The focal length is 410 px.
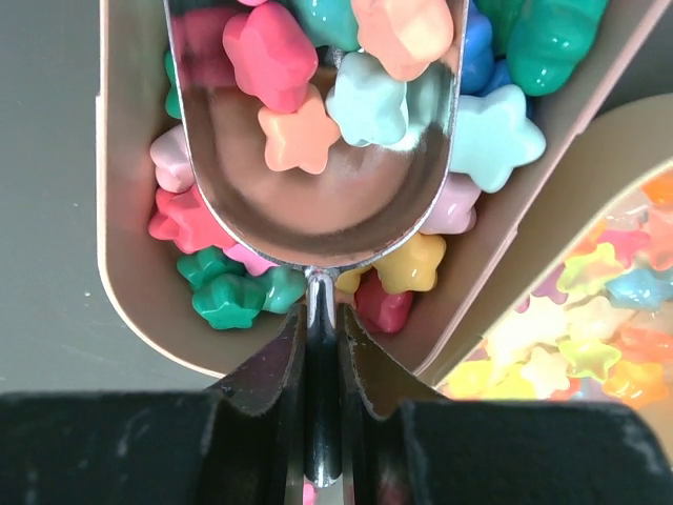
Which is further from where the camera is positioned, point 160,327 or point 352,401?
point 160,327

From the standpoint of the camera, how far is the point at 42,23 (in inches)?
4.71

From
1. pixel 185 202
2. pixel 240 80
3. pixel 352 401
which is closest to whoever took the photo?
pixel 352 401

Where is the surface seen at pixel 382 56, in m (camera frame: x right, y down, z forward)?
(0.010, -0.043, 0.089)

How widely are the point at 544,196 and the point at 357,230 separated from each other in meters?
0.052

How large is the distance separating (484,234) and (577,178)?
0.088ft

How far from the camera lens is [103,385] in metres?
0.213

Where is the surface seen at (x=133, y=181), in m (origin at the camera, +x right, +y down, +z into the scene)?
(-0.056, -0.021, 0.113)

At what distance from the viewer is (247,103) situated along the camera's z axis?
0.099 meters

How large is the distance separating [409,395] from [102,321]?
163 millimetres

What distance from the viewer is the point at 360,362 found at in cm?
9.4

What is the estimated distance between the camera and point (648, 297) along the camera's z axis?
0.475ft

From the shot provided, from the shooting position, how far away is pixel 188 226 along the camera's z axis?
0.119 metres

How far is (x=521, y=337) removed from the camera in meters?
0.164

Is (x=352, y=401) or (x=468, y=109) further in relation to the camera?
(x=468, y=109)

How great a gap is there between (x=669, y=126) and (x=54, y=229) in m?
0.201

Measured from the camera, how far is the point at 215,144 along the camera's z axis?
0.100 meters
